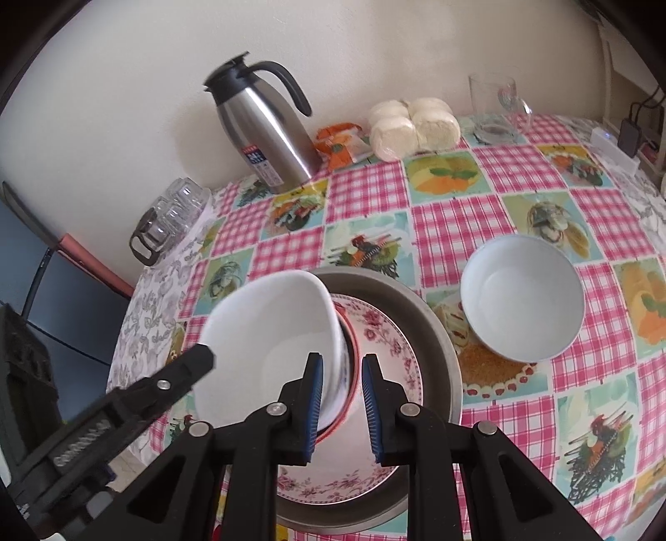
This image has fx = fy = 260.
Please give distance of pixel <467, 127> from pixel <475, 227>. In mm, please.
269
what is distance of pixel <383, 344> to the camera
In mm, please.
206
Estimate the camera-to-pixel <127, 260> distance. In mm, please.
1014
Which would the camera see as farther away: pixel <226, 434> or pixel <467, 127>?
pixel <467, 127>
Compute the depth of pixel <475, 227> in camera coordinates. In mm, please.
266
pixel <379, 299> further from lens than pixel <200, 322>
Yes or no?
no
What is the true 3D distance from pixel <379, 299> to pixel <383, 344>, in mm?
38
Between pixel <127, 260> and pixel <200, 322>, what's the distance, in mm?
1118
